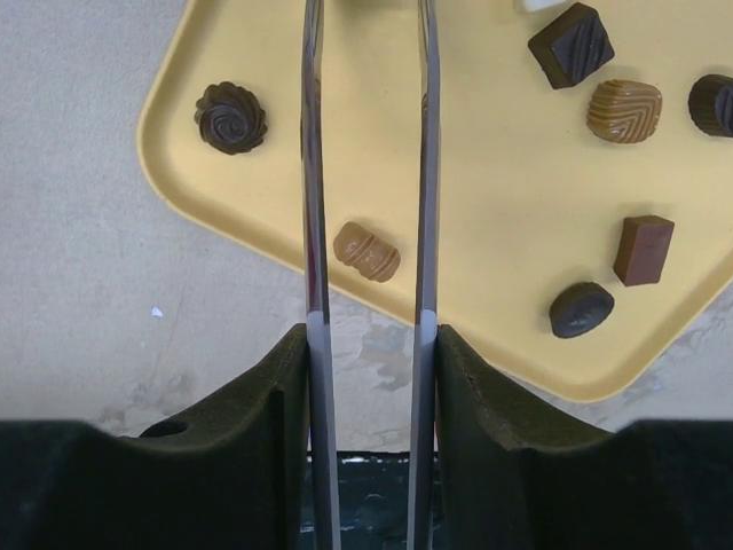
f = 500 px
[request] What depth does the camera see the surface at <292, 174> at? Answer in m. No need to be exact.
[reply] 0.23 m
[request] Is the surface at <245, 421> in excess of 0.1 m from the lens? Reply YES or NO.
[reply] NO
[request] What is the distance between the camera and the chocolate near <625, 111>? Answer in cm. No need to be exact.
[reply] 22 cm
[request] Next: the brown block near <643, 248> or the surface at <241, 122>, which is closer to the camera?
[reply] the surface at <241, 122>
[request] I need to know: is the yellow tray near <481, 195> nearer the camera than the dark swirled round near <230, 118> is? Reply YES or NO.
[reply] NO
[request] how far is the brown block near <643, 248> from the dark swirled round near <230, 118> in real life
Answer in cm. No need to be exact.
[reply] 21 cm
